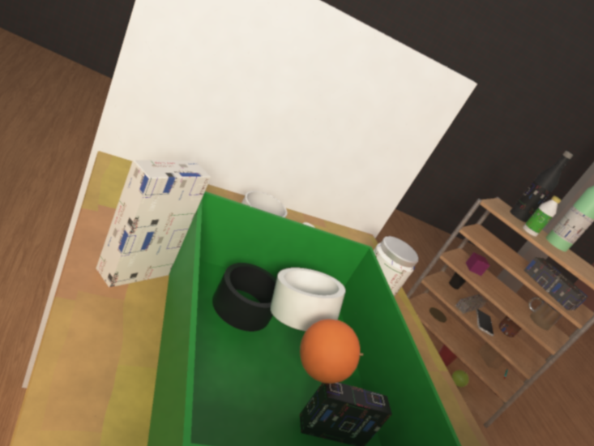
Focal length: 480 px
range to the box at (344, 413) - 22 inches
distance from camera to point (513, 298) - 76 inches
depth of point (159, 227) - 24 inches
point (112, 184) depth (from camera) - 32 inches
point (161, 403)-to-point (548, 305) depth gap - 52 inches
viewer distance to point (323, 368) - 21 inches
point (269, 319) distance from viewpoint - 27 inches
